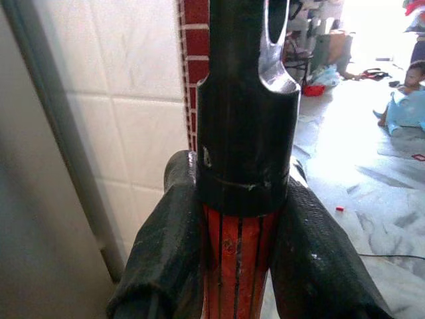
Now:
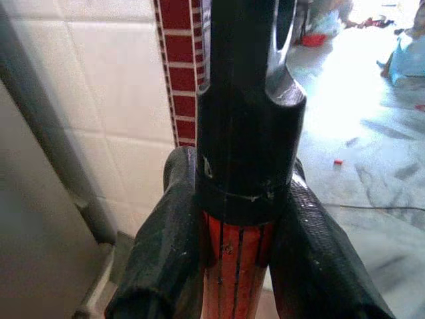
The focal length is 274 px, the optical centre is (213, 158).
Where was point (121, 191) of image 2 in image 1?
hidden
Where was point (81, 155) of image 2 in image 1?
[106, 201]
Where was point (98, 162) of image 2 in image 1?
[121, 208]
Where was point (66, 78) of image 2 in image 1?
[104, 138]
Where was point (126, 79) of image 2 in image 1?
[155, 142]
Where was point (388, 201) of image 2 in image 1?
[390, 248]
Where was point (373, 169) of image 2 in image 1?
[374, 217]
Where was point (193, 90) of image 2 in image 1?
hidden
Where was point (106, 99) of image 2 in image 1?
[136, 156]
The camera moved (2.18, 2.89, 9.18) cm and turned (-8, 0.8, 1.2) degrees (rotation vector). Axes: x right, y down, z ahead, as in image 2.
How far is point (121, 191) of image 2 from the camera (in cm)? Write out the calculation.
Same point in image 1: hidden, so can't triangulate
Estimated depth: about 74.4 cm
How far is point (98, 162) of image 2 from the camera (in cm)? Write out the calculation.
Same point in image 1: (121, 208)
Lens distortion: small
Without the rotation = (121, 208) rotated by (8, -0.8, -1.2) degrees = (119, 171)
Disparity in x = 119 - 98 = 21 px
Pixels from centre = 119 - 213 = -94 px
Depth = (focal length * move right - pixels from centre * move ahead) / disparity = (274 * 2.18 - (-94) * 9.18) / 21 = (597.32 - (-862.92)) / 21 = 1460.24 / 21 = 69.5 cm
